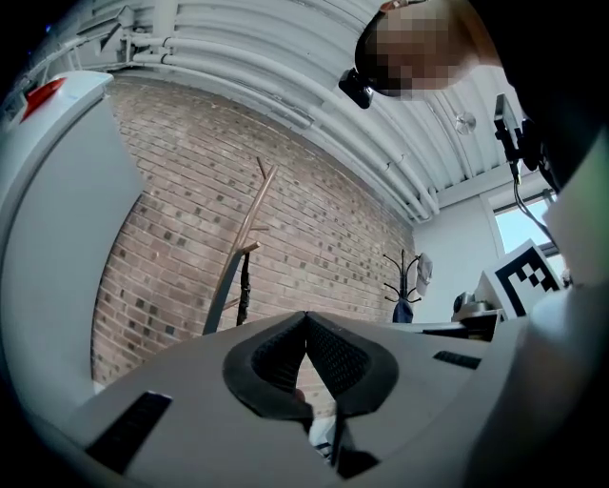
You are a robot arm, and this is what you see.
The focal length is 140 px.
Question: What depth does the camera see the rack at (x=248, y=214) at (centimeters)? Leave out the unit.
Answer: 45.8

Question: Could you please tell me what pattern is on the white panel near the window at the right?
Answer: Black and white squares, like a marker

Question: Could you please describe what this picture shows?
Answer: A fisheye view past a dark gripper shows a room with a brick wall, a white ceiling with pipes, standing racks, and a person with a blurred face leaning in at the upper right.

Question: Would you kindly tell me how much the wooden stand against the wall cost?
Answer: I can't tell what the wooden stand cost from a photo.

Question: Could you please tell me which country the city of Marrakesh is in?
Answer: Morocco

